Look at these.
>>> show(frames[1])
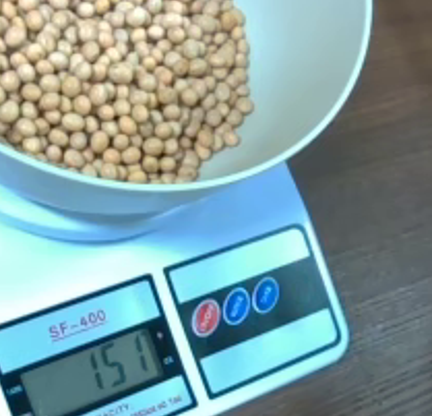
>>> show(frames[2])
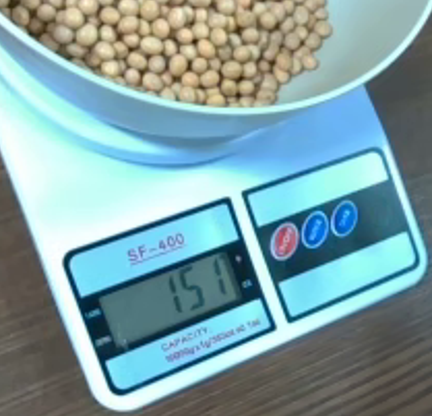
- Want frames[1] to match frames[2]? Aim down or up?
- Down.
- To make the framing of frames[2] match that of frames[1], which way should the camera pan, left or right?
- Right.
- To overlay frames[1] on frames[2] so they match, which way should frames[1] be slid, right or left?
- Right.
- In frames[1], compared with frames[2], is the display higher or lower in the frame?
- Lower.
